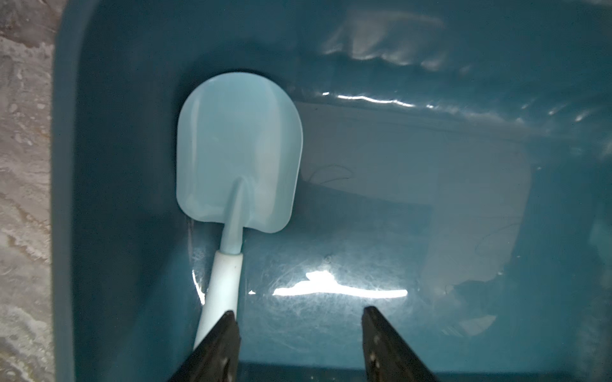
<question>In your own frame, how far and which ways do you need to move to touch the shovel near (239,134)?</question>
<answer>Looks like 36 millimeters left, 61 millimeters up and 63 millimeters forward.</answer>
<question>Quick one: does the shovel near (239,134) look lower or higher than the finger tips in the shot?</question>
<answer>In the shot, the shovel near (239,134) appears higher than the finger tips.</answer>
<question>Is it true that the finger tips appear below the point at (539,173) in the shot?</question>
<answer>Yes.</answer>
